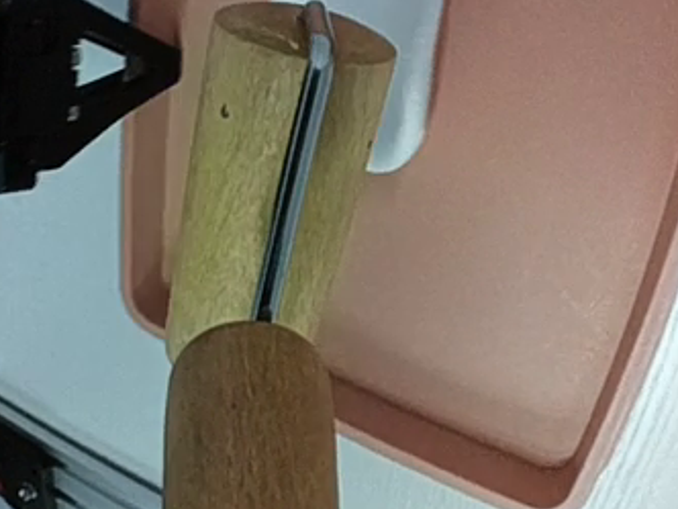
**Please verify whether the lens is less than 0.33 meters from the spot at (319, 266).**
Yes

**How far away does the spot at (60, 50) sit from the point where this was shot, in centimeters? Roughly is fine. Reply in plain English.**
Relative to the camera, the spot at (60, 50) sits at a depth of 22 centimeters.

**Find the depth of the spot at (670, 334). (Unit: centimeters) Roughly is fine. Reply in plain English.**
Seen from the camera, the spot at (670, 334) lies at a depth of 26 centimeters.

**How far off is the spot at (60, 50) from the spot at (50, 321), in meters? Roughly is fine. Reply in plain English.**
Straight-line distance, the spot at (50, 321) to the spot at (60, 50): 0.25 meters.

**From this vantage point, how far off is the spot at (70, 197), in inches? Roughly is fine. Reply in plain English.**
From the lens, the spot at (70, 197) is about 15 inches away.

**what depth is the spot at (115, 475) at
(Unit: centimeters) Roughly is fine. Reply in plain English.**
The spot at (115, 475) lies at roughly 43 centimeters from the camera.

